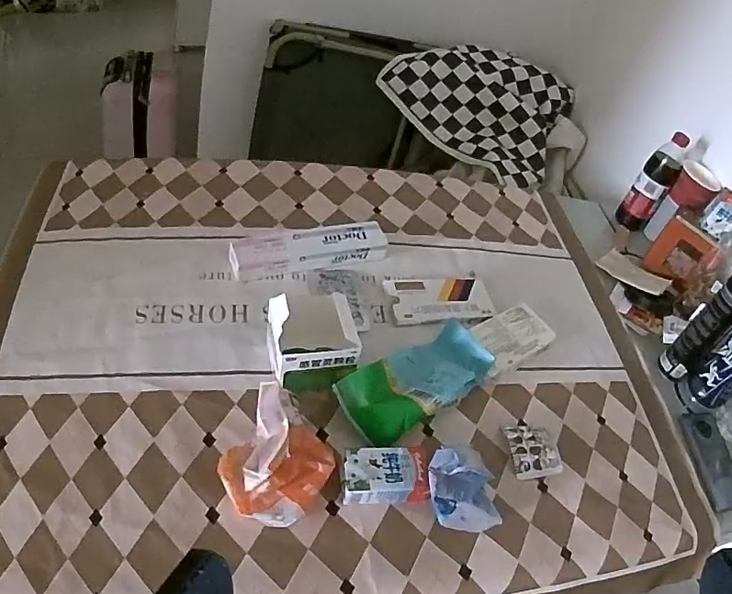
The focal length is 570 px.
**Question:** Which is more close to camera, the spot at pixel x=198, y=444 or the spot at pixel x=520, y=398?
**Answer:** the spot at pixel x=198, y=444

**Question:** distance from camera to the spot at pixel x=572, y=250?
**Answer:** 32 inches

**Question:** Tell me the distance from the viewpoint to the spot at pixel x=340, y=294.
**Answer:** 24 inches

